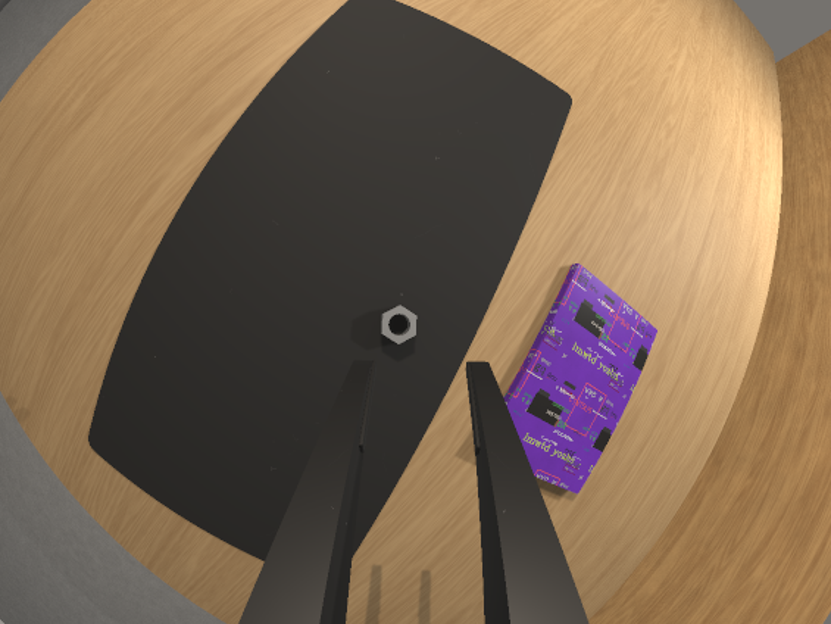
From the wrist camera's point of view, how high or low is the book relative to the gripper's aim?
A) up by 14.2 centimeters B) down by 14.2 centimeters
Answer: B)
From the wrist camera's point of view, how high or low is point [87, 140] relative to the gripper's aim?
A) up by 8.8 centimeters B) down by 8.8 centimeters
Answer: A)
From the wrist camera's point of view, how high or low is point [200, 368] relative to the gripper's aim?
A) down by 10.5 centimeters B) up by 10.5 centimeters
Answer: A)
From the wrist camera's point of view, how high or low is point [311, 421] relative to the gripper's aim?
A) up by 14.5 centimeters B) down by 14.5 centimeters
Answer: B)
